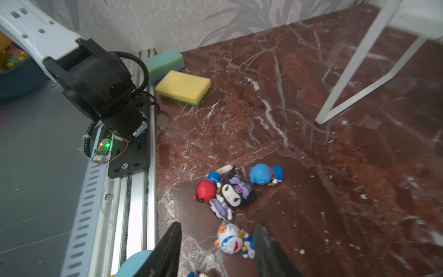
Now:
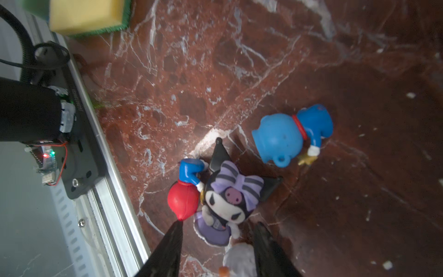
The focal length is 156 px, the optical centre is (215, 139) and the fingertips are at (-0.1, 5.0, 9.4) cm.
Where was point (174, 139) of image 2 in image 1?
[204, 163]
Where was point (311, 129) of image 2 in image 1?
[275, 172]
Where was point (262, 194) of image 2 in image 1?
[249, 197]
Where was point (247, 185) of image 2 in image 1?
[245, 186]
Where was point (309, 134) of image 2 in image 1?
[274, 174]
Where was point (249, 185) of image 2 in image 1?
[246, 186]
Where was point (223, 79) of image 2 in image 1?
[240, 145]
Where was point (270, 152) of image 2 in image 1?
[257, 177]
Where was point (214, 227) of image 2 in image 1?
[222, 205]
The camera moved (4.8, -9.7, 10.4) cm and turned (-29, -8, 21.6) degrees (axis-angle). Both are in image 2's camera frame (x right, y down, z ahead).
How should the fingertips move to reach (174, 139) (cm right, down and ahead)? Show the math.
In image 1: (204, 163)
Lens distortion: small
Corrected for the turn = (204, 163) rotated by (29, 8, -21.6) degrees = (220, 82)
Parallax in y = 82 − 139 = -57 px
Pixels from centre = 82 − 139 = -57 px
Depth = (focal length × move down − pixels from centre × move ahead) / parallax = (156 × (-9.7) − (-57) × 10.4) / (-57) = (-1513.2 − (-592.8)) / (-57) = -920.4 / (-57) = 16.1 cm
Right of the camera = (x − centre x) × depth / focal length = (174 − 215) × 16.1 / 156 = -4.2 cm
Down from the camera = (y − centre y) × depth / focal length = (139 − 139) × 16.1 / 156 = 0.0 cm
Offset = (right, down, depth) − fingertips = (-4.2, 0.0, 16.1) − (-0.1, 5.0, 9.4) = (-4.1, -5.0, 6.7) cm
Between the fingers? no
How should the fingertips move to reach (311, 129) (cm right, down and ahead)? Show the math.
In image 1: (275, 172)
Lens distortion: small
Corrected for the turn = (275, 172) rotated by (29, 8, -21.6) degrees = (299, 59)
Parallax in y = 59 − 129 = -70 px
Pixels from centre = 59 − 139 = -80 px
Depth = (focal length × move down − pixels from centre × move ahead) / parallax = (156 × (-9.7) − (-80) × 10.4) / (-70) = (-1513.2 − (-832)) / (-70) = -681.2 / (-70) = 9.7 cm
Right of the camera = (x − centre x) × depth / focal length = (311 − 215) × 9.7 / 156 = 6.0 cm
Down from the camera = (y − centre y) × depth / focal length = (129 − 139) × 9.7 / 156 = -0.6 cm
Offset = (right, down, depth) − fingertips = (6.0, -0.6, 9.7) − (-0.1, 5.0, 9.4) = (6.1, -5.6, 0.3) cm
Between the fingers? no
